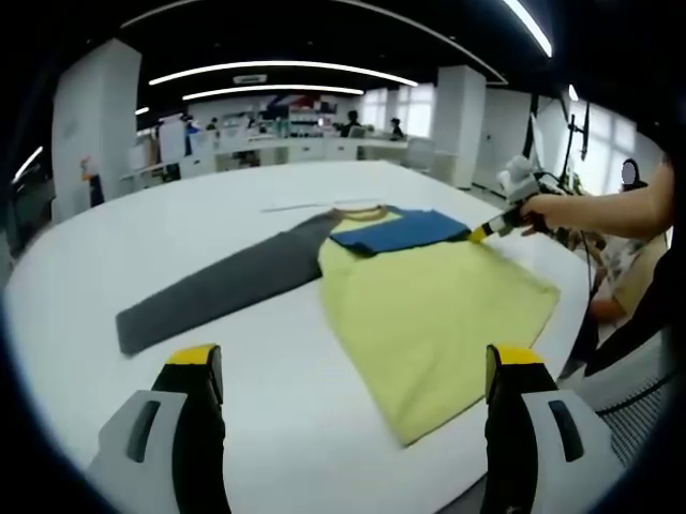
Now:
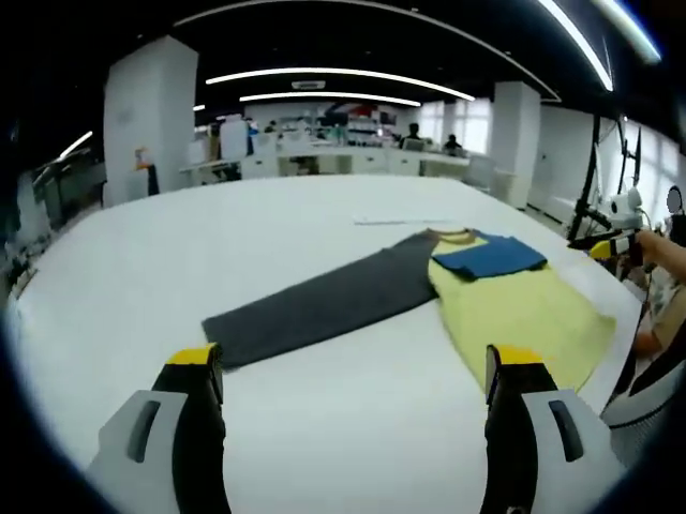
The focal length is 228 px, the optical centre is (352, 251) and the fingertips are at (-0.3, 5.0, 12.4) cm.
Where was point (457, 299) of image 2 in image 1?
[346, 276]
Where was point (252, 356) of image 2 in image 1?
[146, 342]
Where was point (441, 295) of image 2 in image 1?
[323, 273]
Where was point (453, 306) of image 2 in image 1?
[339, 284]
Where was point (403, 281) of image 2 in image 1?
[292, 261]
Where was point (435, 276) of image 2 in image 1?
[325, 255]
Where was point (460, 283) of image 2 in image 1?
[354, 259]
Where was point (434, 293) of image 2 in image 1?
[319, 272]
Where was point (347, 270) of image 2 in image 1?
[239, 256]
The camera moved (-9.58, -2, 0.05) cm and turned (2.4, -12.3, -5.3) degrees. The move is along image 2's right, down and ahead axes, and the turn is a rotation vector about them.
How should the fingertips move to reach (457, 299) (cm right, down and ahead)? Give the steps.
Same point in image 1: (346, 276)
Lens distortion: too large to triangulate
Estimated depth: about 29.0 cm
Right of the camera: about 14.7 cm
Down from the camera: about 6.7 cm
Offset = (right, down, depth) - fingertips = (14.7, 6.7, 29.0) - (-0.3, 5.0, 12.4) = (15.0, 1.7, 16.6) cm
Would closing now pinch that exact spot? no
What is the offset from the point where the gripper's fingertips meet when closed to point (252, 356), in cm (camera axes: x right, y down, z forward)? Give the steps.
Same point in image 1: (146, 342)
Lens distortion: too large to triangulate
Estimated depth: about 20.5 cm
Right of the camera: about -10.5 cm
Down from the camera: about 11.0 cm
Offset = (right, down, depth) - fingertips = (-10.5, 11.0, 20.5) - (-0.3, 5.0, 12.4) = (-10.2, 6.0, 8.1) cm
Would closing now pinch that exact spot? no
